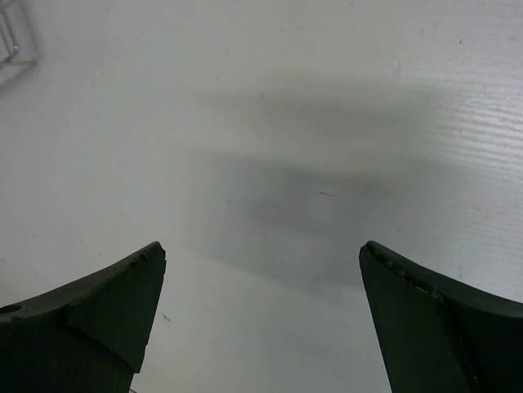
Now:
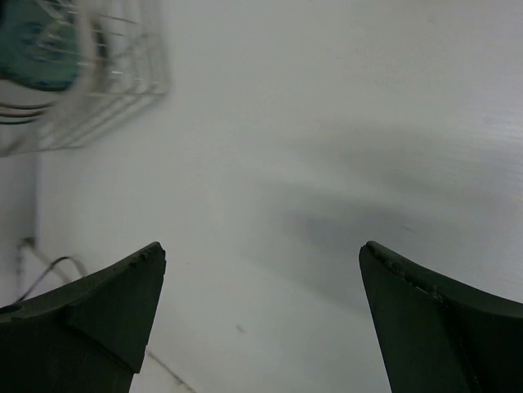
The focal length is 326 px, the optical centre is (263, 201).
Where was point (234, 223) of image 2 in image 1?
[145, 208]
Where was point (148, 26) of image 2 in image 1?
out of view
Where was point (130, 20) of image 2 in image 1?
out of view
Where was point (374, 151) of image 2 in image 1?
[285, 112]
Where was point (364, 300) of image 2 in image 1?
[292, 274]
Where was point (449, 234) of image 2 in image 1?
[369, 196]
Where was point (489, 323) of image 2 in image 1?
on the gripper
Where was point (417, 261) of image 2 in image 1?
[340, 228]
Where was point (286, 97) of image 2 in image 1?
[181, 57]
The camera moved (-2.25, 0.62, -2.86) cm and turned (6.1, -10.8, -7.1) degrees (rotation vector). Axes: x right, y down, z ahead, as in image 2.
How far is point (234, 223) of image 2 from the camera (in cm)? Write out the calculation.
In image 1: (145, 208)
Lens distortion: small
Corrected for the turn = (145, 208) rotated by (-6.1, 10.8, 7.1) degrees = (208, 231)
Disparity in x = 208 - 234 = -26 px
Pixels from centre = 208 - 263 = -55 px
Depth = (focal length × move right - pixels from centre × move ahead) / disparity = (326 × (-2.25) - (-55) × (-2.86)) / (-26) = (-733.5 - 157.3) / (-26) = -890.8 / (-26) = 34.3 cm
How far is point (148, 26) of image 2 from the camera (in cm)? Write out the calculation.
In image 1: out of view, so can't triangulate
Depth by eye ≈ 40.4 cm
